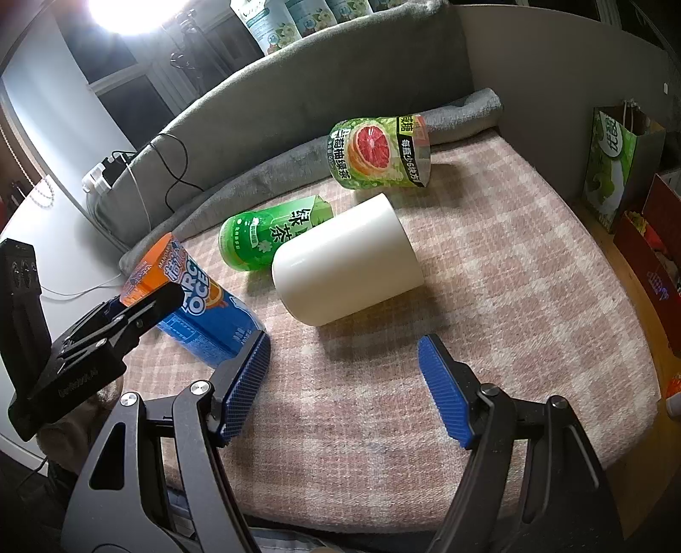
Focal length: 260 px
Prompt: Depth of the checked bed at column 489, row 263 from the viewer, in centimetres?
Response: 18.4 centimetres

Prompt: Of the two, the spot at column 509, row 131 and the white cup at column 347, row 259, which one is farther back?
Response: The spot at column 509, row 131

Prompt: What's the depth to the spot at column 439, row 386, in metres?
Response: 0.089 metres

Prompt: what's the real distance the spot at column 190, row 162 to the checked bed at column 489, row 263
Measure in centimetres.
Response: 46.0 centimetres

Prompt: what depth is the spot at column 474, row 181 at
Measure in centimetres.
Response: 24.3 centimetres

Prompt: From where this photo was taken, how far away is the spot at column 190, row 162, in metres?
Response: 0.372 metres

